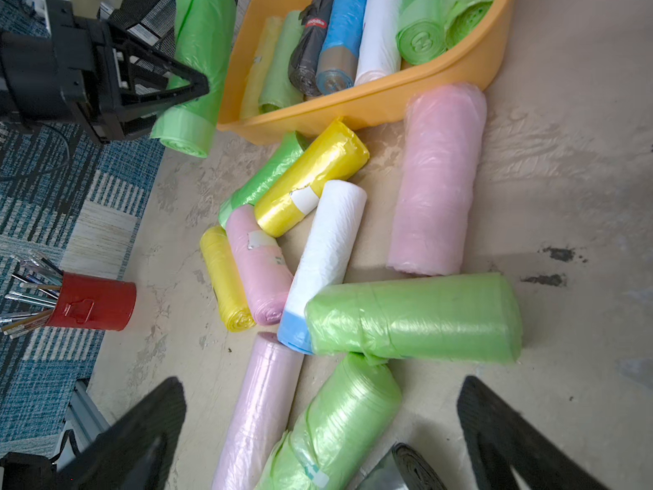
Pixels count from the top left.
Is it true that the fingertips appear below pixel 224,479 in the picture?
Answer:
no
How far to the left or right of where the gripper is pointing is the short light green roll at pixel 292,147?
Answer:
left by 34 millimeters
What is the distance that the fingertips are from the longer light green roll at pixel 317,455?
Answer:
133 millimeters
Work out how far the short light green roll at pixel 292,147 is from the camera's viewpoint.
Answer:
320 millimeters
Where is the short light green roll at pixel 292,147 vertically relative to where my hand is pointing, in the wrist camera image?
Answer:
up by 30 millimeters
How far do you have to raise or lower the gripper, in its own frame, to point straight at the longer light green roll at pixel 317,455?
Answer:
down by 124 millimeters
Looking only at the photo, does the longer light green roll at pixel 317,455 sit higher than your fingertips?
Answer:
no
